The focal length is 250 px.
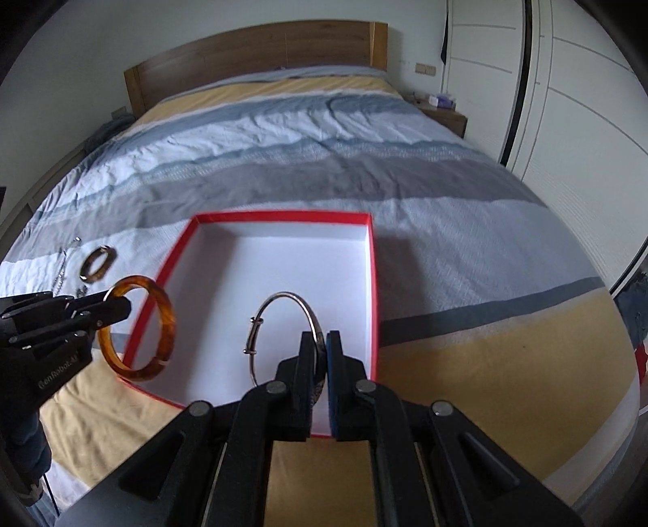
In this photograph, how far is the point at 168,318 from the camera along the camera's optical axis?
0.142 m

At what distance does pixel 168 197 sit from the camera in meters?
0.370

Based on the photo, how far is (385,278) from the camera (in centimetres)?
24.2

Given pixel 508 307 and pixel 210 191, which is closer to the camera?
pixel 508 307

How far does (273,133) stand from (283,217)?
412mm

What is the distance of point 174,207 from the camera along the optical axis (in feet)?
1.138

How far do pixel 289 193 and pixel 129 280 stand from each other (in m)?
0.251

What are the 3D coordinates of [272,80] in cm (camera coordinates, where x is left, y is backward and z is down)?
(25.7, -101.3, -102.1)

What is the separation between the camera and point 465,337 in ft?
0.634

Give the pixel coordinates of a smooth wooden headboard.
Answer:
(259, 56)

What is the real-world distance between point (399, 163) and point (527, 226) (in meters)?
0.253

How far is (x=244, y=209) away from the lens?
1.057 feet

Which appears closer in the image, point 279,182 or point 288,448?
point 288,448

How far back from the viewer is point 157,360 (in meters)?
0.132

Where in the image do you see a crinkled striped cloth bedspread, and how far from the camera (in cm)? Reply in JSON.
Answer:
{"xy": [324, 134], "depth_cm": 51.5}

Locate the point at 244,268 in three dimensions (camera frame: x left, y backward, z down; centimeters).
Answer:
(8.2, -25.8, -0.5)

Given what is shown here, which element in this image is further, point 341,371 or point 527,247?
point 527,247

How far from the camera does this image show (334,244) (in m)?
0.271

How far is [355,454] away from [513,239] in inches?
13.04

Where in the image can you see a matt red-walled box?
(370, 283)

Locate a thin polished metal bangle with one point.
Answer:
[283, 328]
